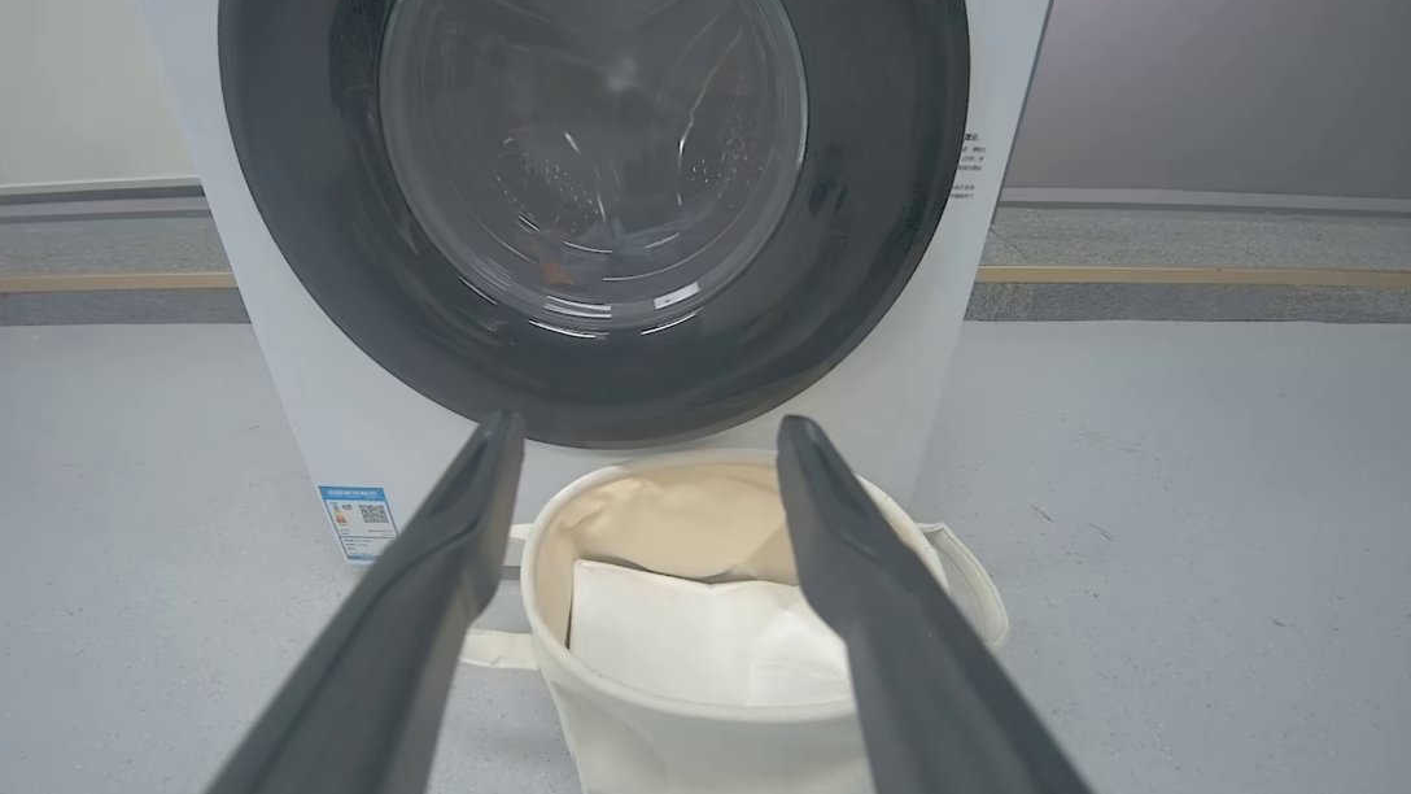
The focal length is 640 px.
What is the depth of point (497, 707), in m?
0.597
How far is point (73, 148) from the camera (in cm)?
137.8
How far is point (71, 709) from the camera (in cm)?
60.0
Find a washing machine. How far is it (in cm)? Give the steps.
Pixel: (602, 142)
Endpoints: (221, 236), (984, 236)
Apparent size = 984 - 221 = 763 px
Actual size ≈ 58.8 cm
Distance from the camera = focal length * actual size / apparent size = 640 * 58.8 / 763 = 49.3 cm
